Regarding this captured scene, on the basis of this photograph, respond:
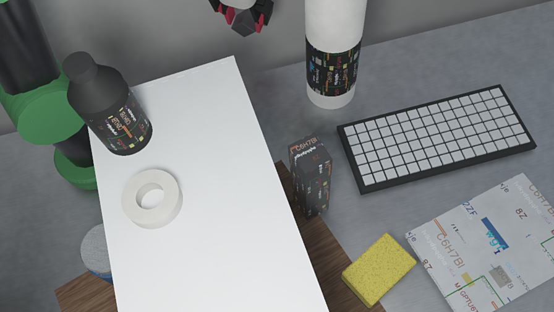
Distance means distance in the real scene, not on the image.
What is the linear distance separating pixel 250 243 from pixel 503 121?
516 millimetres

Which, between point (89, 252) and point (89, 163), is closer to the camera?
point (89, 252)

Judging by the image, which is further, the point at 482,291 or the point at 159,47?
the point at 159,47

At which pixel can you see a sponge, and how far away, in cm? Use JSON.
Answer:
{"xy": [378, 270], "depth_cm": 65.0}

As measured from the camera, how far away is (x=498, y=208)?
0.710 metres

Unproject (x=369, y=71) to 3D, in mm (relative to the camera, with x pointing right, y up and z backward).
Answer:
(173, 158, -856)

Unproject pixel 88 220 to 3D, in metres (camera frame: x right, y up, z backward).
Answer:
(-0.314, -0.107, -0.760)

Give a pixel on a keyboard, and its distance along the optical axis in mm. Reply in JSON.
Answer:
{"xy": [433, 138], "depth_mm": 764}

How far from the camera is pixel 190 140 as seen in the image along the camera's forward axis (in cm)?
55.8

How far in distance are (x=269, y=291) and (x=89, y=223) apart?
1.373 feet

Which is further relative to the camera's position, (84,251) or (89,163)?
(89,163)

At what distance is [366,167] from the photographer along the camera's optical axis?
749mm

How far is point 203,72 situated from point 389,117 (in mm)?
347

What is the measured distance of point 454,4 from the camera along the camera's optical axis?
107.6cm

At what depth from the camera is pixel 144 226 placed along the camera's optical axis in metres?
0.501

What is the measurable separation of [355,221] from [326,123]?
18.7cm

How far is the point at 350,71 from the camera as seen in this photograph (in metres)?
0.742

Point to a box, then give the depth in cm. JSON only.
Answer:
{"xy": [310, 175], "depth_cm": 58.4}

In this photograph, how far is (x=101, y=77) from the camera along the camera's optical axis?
461 millimetres

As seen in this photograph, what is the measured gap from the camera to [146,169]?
54.4cm
